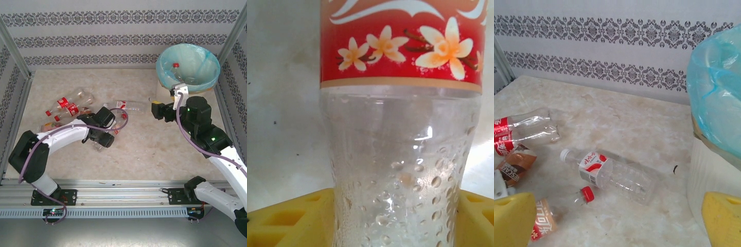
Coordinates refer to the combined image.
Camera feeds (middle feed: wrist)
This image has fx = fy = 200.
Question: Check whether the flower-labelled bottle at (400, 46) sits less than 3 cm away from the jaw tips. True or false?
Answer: false

